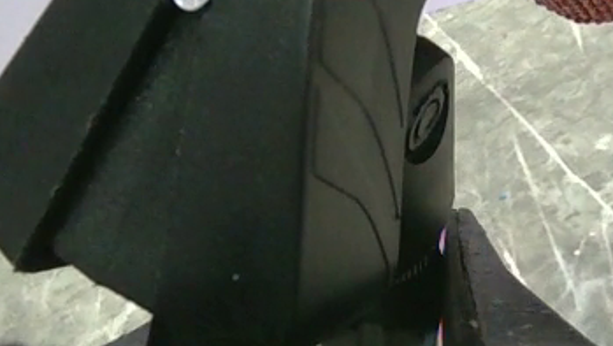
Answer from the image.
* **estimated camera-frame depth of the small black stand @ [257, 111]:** 3 in.
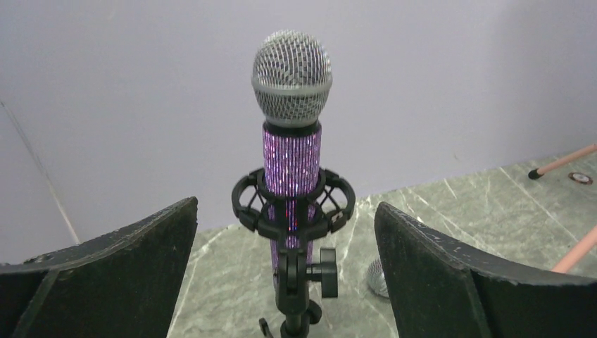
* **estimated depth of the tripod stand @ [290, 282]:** 7 in.
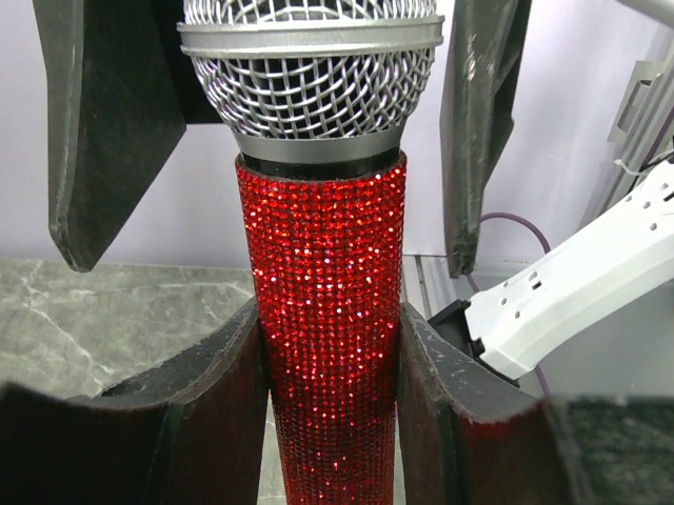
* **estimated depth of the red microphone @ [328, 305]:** 4 in.
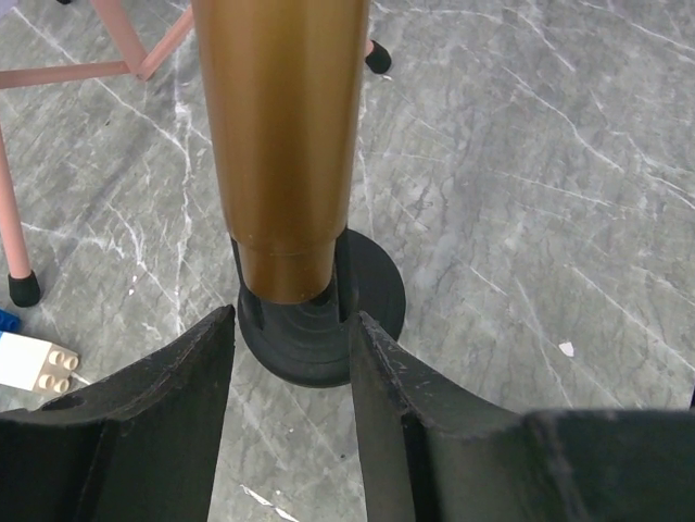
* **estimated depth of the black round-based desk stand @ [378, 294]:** 13 in.
